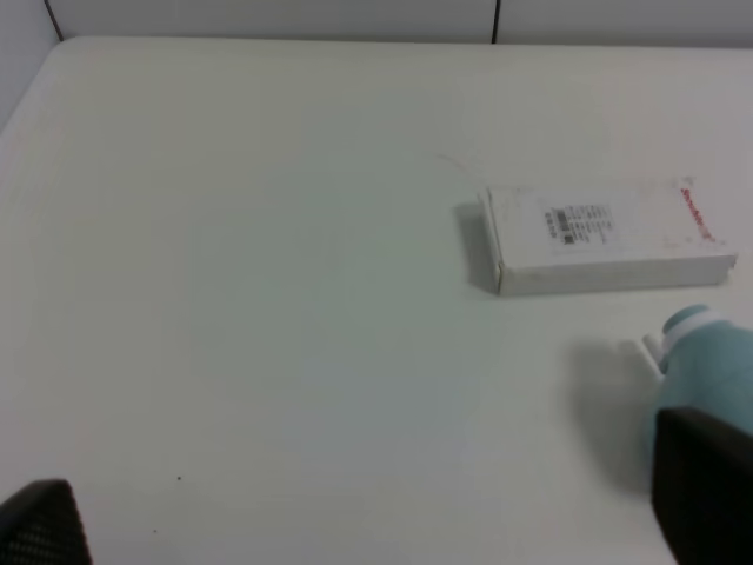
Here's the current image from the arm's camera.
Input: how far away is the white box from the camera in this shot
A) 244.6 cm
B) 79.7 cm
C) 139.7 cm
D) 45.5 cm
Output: D) 45.5 cm
